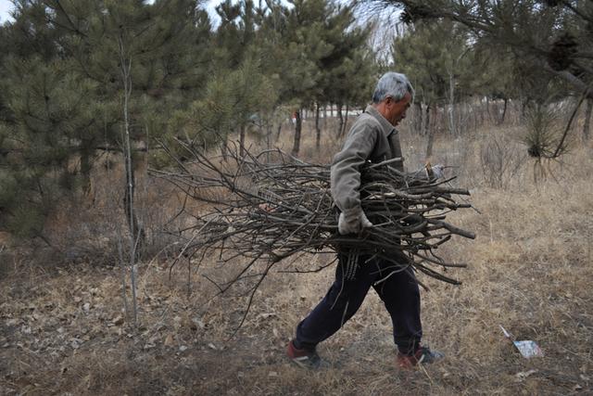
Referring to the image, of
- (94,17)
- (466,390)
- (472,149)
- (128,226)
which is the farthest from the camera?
(472,149)

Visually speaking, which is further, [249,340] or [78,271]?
[78,271]

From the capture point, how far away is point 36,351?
354 cm

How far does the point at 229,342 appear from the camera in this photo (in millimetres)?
3615

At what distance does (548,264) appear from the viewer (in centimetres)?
462

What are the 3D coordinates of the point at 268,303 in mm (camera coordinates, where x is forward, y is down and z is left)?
(4203, 867, 232)

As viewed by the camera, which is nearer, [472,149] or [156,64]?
[156,64]

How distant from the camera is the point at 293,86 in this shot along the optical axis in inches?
472

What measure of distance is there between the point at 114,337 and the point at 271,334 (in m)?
1.15

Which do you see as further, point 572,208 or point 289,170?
point 572,208

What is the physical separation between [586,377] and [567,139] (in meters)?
2.15

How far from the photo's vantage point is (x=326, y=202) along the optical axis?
8.57 feet

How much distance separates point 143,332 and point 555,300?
317 cm

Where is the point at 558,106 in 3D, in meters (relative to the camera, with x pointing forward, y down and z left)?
(3.25, -0.58, -1.66)

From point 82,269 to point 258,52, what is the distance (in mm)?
3552

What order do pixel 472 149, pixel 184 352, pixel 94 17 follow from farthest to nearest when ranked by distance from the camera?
pixel 472 149, pixel 94 17, pixel 184 352

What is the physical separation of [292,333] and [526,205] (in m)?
4.00

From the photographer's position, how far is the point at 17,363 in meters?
3.27

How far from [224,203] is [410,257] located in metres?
1.03

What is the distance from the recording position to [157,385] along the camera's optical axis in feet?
9.89

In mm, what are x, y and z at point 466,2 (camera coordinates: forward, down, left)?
(2645, -1010, -878)

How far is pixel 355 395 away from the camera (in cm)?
284

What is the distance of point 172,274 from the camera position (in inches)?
191
